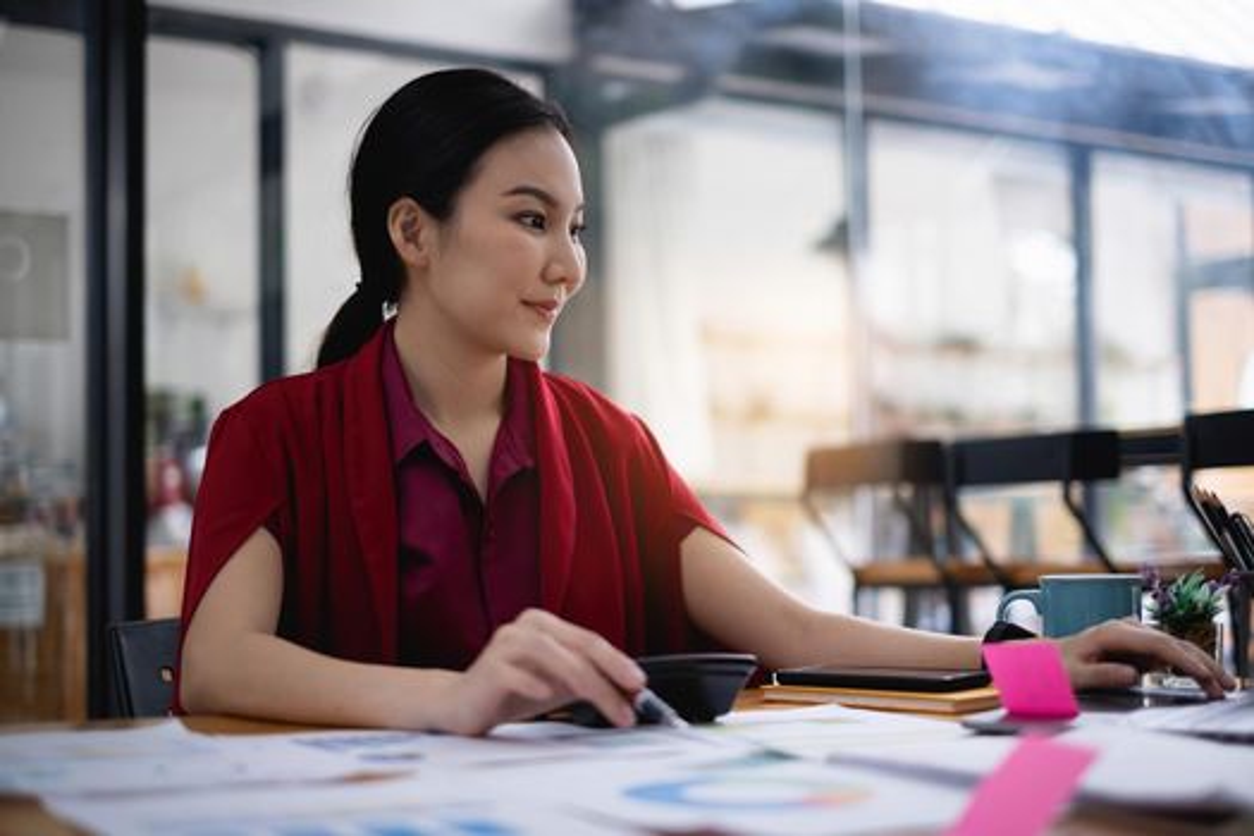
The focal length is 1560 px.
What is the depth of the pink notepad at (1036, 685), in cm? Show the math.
Opposite edges: (984, 646), (1077, 713)
Physical size ≈ 8.0 cm
Size in pixels = sqrt((1077 - 984)^2 + (713 - 646)^2) = 115 px
Depth = focal length * physical size / size in pixels = 1560 * 8.0 / 115 = 108.5 cm
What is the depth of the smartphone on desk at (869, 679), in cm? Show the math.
Opposite edges: (775, 679), (991, 681)
Physical size ≈ 17.1 cm
Size in pixels = sqrt((991 - 775)^2 + (681 - 679)^2) = 216 px
Depth = focal length * physical size / size in pixels = 1560 * 17.1 / 216 = 123.5 cm
